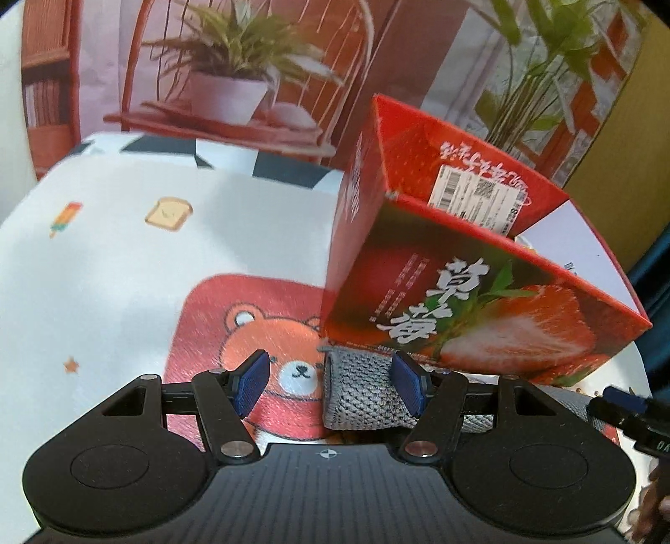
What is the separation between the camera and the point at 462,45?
0.364 meters

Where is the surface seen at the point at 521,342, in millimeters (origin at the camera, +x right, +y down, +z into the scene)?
(147, 48, 205)

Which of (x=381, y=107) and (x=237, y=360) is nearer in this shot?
(x=237, y=360)

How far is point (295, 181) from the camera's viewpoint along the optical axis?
0.362m

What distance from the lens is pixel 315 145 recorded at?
52.6 cm

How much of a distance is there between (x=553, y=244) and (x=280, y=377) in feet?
1.188

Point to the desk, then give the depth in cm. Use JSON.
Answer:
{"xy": [105, 251], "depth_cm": 21.6}

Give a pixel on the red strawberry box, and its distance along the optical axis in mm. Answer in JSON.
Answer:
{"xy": [482, 301], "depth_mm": 177}

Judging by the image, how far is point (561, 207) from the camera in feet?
1.096

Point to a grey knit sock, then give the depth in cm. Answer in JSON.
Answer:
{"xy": [360, 398], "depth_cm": 15.0}

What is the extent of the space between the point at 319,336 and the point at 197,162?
0.266 metres

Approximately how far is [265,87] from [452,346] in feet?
1.550

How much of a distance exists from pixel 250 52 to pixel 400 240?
444 mm

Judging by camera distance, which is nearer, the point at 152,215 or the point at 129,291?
the point at 129,291

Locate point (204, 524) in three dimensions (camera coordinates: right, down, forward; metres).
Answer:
(-0.020, 0.040, 0.036)

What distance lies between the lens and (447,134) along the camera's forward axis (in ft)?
1.006

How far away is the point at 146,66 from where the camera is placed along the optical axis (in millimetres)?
374

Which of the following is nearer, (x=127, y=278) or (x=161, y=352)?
(x=161, y=352)

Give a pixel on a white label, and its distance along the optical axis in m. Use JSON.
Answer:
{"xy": [478, 197], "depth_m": 0.353}

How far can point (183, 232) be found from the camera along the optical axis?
256 millimetres

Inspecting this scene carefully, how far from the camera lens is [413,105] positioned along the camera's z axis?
18.17 inches

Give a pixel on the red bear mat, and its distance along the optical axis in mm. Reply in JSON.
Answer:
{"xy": [260, 335], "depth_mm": 216}
